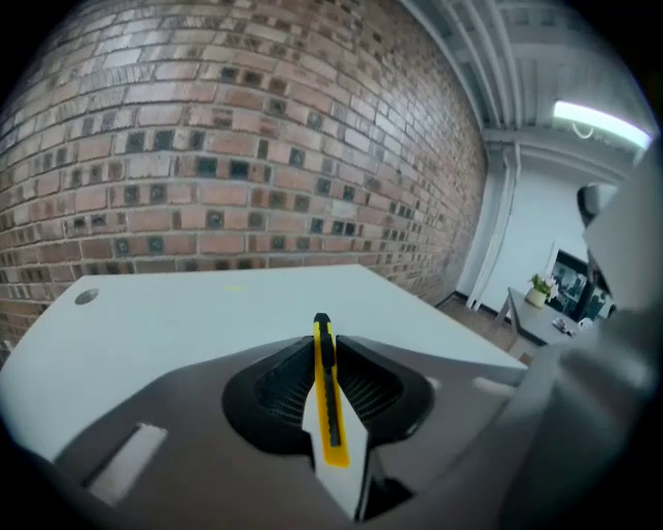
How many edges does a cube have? A cube has twelve edges.
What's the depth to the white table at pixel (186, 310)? Seen from the camera, the white table at pixel (186, 310) lies at a depth of 18.4 centimeters.
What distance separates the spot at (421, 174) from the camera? From the viewpoint of this photo, the spot at (421, 174) is 68.6 centimeters away.
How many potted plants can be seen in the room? Just one
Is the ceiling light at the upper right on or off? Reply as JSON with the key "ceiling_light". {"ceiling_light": "on"}
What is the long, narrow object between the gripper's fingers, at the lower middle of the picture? It looks like a yellow and black utility knife.
